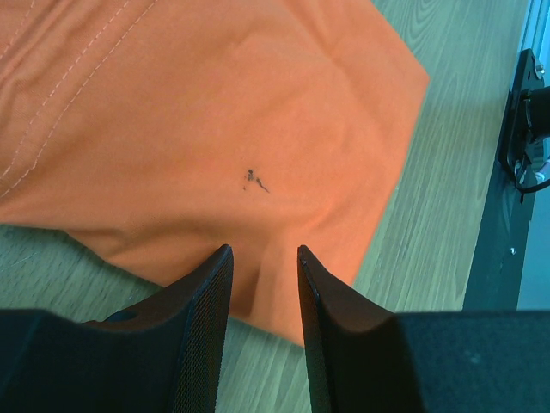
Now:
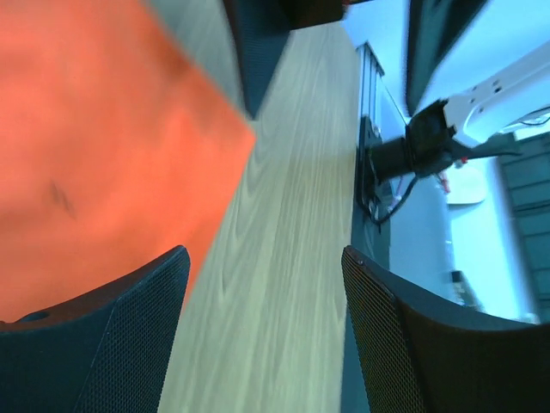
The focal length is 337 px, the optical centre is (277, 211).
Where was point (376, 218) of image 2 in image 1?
[521, 184]
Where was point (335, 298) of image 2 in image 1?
[456, 272]
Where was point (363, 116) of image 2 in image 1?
[524, 50]
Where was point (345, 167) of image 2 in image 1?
[491, 114]
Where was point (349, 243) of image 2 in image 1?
[482, 208]
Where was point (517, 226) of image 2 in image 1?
out of view
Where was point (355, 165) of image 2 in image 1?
[503, 113]
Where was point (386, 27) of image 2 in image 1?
out of view
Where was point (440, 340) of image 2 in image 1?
on the gripper
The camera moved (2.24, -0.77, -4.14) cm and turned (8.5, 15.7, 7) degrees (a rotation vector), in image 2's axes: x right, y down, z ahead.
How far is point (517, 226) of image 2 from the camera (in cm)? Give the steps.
In image 1: out of view, so can't triangulate
Estimated depth ≈ 231.3 cm
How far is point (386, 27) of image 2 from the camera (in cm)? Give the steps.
In image 1: out of view, so can't triangulate
Estimated depth ≈ 68.5 cm
